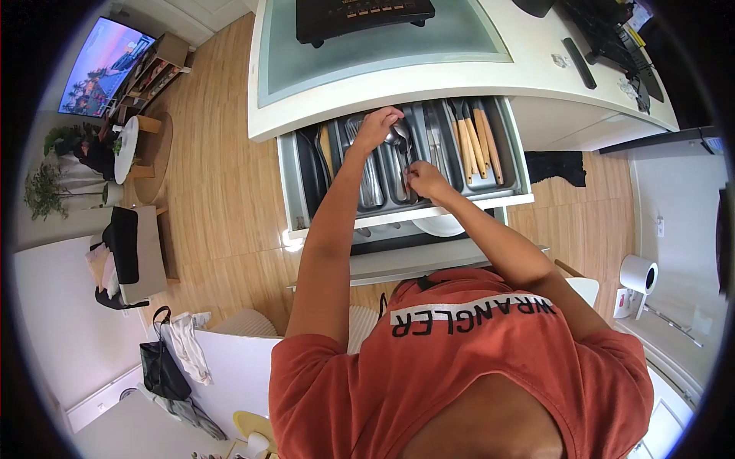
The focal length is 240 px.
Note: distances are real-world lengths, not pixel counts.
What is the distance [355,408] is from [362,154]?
15.42 inches

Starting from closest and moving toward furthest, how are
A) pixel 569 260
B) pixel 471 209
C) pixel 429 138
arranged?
pixel 471 209
pixel 429 138
pixel 569 260

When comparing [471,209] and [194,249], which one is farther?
[194,249]

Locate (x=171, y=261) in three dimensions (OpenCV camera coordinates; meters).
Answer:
(-1.879, 0.173, 1.577)

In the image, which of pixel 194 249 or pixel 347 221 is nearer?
pixel 347 221

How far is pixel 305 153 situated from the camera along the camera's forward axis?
512 millimetres

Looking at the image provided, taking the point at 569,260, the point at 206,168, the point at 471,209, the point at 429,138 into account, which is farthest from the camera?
the point at 206,168

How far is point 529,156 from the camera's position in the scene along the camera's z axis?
3.440ft

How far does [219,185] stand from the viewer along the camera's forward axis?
1.388 meters

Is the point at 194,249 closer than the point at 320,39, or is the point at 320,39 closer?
the point at 320,39

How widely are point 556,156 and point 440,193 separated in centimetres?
124.0

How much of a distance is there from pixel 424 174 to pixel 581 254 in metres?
1.454

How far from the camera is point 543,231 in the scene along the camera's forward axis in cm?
112.1

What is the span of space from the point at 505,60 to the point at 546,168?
104.7 cm

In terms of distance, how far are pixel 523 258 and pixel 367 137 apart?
1.112 feet

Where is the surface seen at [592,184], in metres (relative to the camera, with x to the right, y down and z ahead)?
(1.453, -0.387, 1.012)

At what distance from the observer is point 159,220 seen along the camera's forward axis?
56.39 inches

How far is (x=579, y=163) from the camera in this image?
1008 mm

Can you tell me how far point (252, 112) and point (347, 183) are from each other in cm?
28.9

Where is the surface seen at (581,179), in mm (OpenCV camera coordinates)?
(1337, -406, 1031)

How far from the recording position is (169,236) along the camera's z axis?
60.87 inches

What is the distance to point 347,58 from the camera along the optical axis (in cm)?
38.3

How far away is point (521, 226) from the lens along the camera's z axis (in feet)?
3.785
